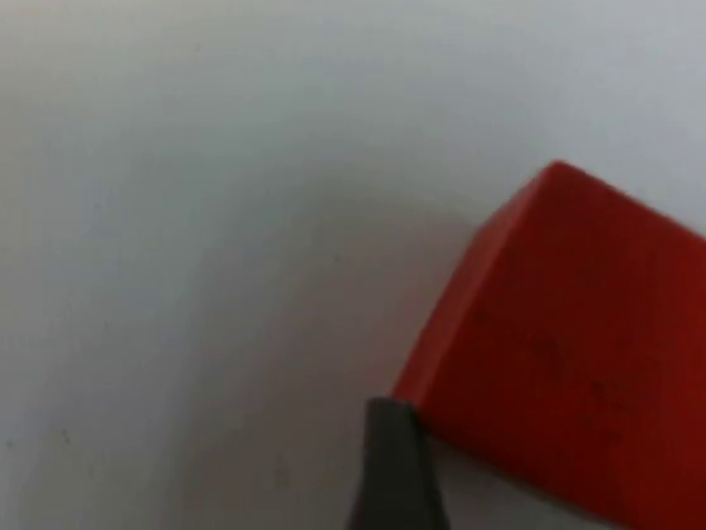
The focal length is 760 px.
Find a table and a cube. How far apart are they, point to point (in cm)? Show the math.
Table: pixel (152, 178), depth ≈ 17.3 cm
Cube: pixel (568, 329), depth ≈ 11.6 cm
Difference in the image plane ≈ 7.9 cm
Depth difference = 17.3 - 11.6 = 5.7 cm
Total distance = √(difference in the image plane² + depth difference²) = √(7.9² + 5.7²) = 9.7 cm
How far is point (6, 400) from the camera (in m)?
0.163
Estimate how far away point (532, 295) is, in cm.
11.7
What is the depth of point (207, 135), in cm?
17.6
